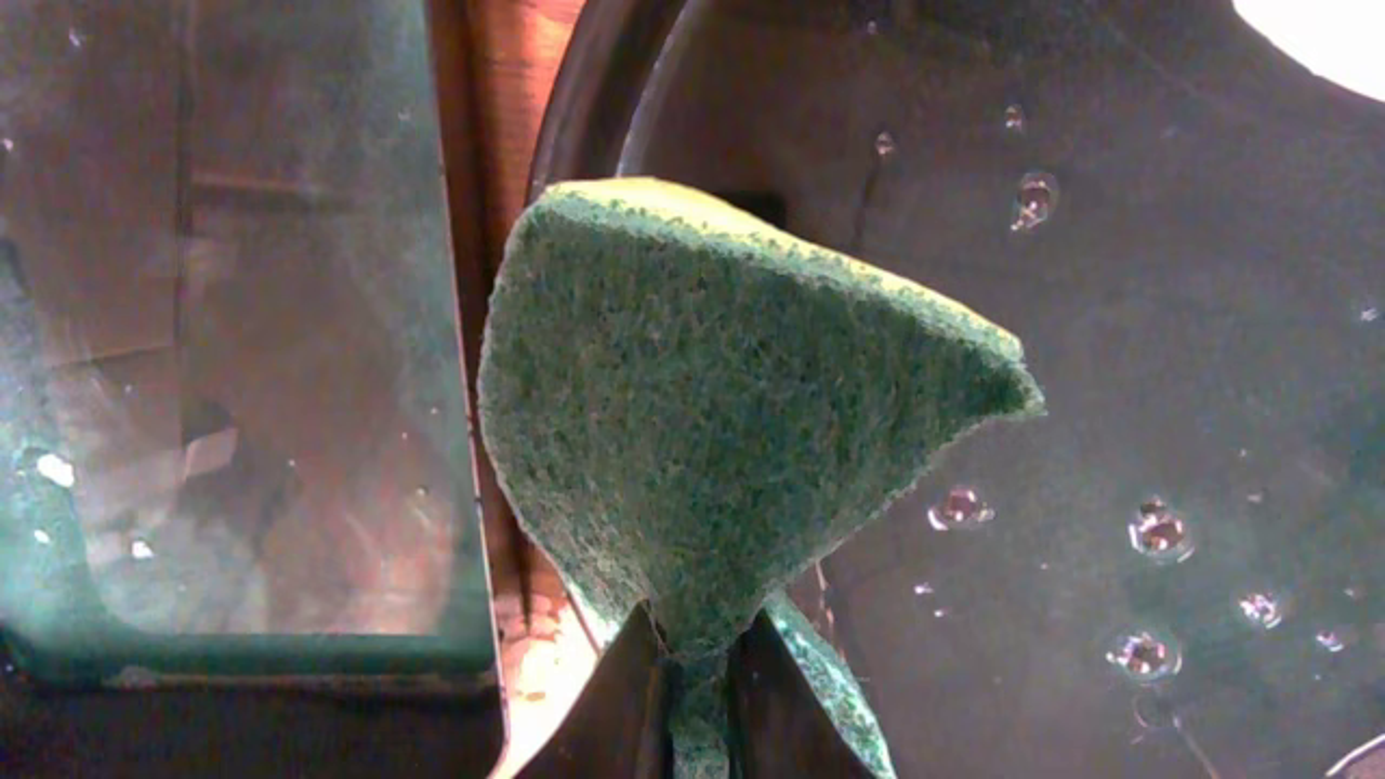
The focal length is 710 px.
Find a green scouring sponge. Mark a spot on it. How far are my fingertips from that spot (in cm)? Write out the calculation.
Where the fingertips would meet: pixel (689, 639), depth ≈ 9.5 cm
Green scouring sponge: pixel (732, 381), depth ≈ 8.0 cm
Ahead = object depth - fingertip depth = 8.0 - 9.5 = -1.5 cm
Right of the fingertips ≈ 0.5 cm
Down from the fingertips ≈ -3.5 cm
Distance = √(ahead² + right² + down²) = √((-1.5)² + 0.5² + (-3.5)²) = 3.8 cm
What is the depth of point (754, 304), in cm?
7.8
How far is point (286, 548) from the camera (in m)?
0.217
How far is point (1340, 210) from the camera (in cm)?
17.8
